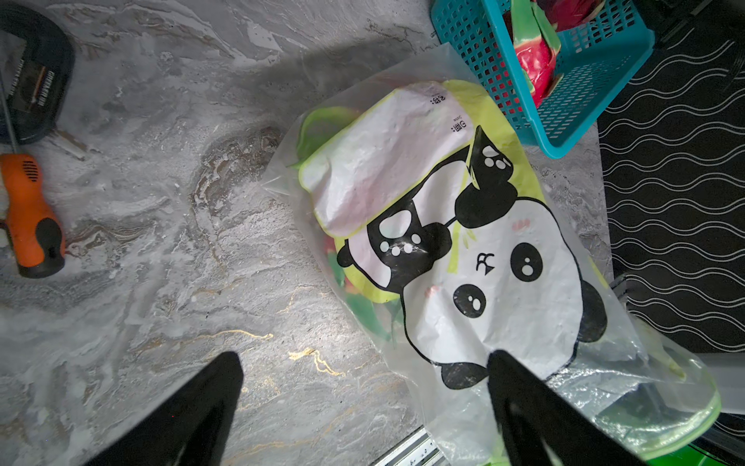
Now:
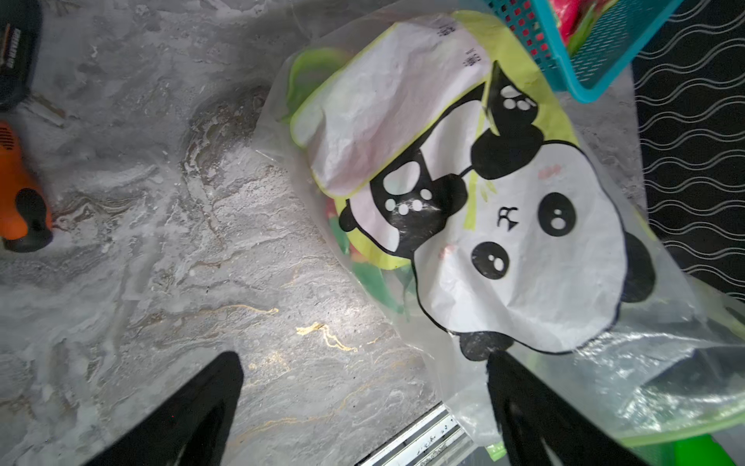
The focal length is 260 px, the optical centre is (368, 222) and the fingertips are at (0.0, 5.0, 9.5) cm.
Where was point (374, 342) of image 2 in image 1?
[361, 367]
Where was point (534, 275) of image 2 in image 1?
[506, 315]
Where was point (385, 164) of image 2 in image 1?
[381, 210]
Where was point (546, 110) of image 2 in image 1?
[520, 170]
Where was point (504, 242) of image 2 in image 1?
[482, 284]
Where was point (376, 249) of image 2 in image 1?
[370, 284]
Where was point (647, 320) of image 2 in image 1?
[599, 358]
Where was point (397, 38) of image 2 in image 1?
[396, 102]
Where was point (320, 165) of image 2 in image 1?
[323, 208]
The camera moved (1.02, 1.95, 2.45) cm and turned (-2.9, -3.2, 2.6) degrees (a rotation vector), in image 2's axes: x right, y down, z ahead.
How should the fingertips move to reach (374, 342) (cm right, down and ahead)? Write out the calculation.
Same point in image 1: (361, 367)
Lens distortion: small
Without the rotation = (361, 367) rotated by (2.9, 3.2, -2.6) degrees = (382, 350)
Parallax in x = 382 - 374 = 8 px, too small to triangulate
Estimated depth ≈ 30.3 cm
Right of the camera ≈ 0.7 cm
Down from the camera ≈ 13.0 cm
From the fingertips = (right, down, depth) - fingertips = (0.7, 13.0, 30.3) - (0.0, 5.0, 9.5) = (0.7, 8.0, 20.8) cm
Between the fingers? no
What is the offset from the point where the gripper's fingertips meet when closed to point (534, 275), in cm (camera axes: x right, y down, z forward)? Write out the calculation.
Same point in image 1: (506, 315)
Lens distortion: small, but non-square pixels can throw off triangulation
Estimated depth ≈ 18.2 cm
Right of the camera ≈ 11.6 cm
Down from the camera ≈ 3.4 cm
From the fingertips = (right, down, depth) - fingertips = (11.6, 3.4, 18.2) - (0.0, 5.0, 9.5) = (11.6, -1.6, 8.7) cm
Between the fingers? no
